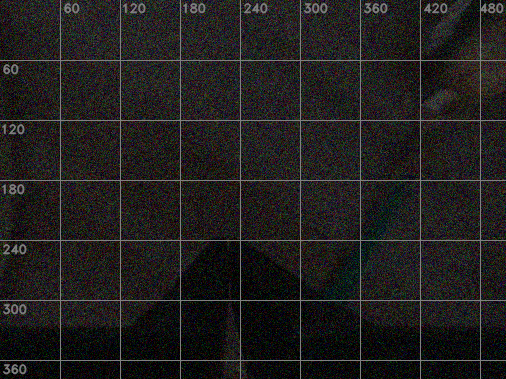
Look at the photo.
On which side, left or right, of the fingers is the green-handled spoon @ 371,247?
right
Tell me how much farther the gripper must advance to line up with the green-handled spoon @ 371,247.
3.6 cm
